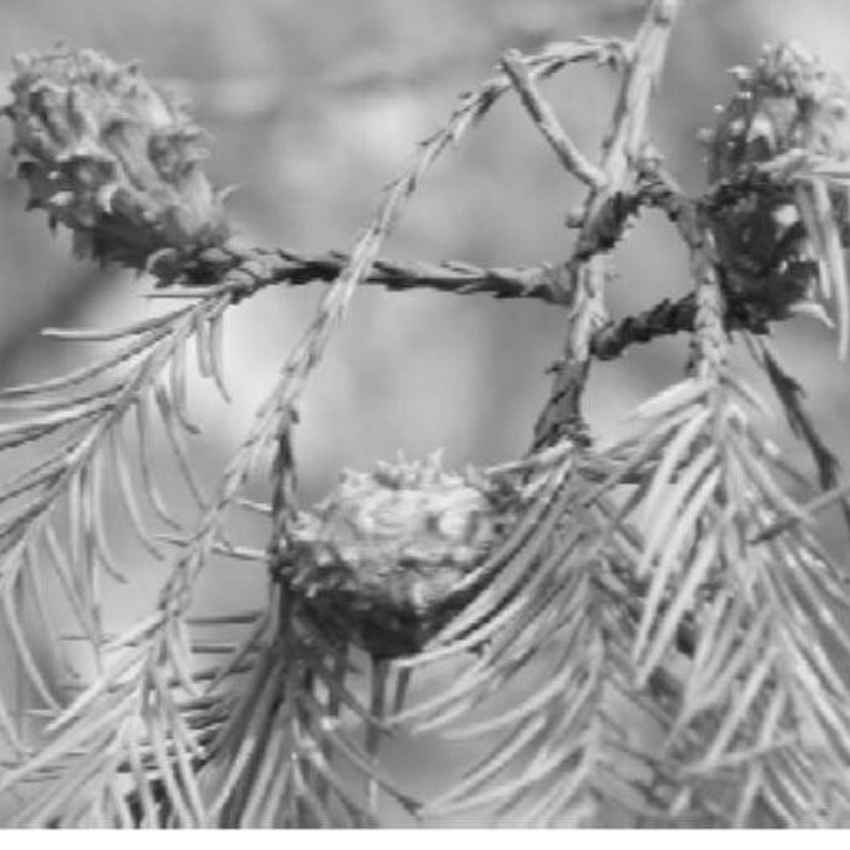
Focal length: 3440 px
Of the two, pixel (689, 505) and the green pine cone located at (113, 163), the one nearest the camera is pixel (689, 505).
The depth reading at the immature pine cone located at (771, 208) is 39.7 cm.
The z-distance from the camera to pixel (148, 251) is 43.7 cm.
